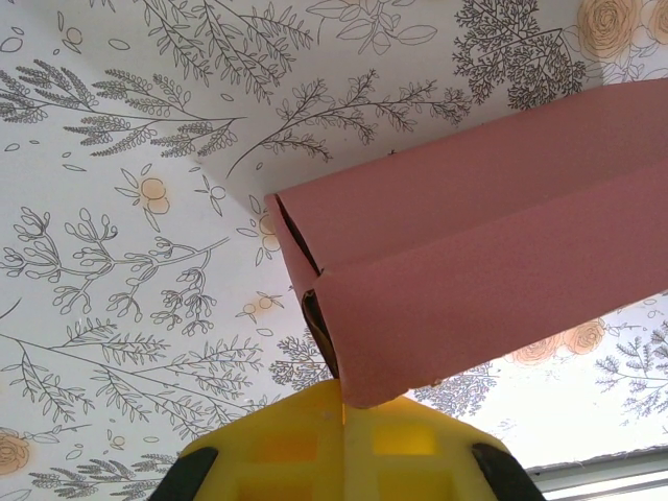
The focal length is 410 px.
axial distance tip to the paper box seen at (439,256) - 31 millimetres.
hand lateral shift for the paper box seen at (439,256) - 26 millimetres right.
hand-cam up/down offset from the gripper axis to the paper box seen at (439,256) - 22 millimetres up.
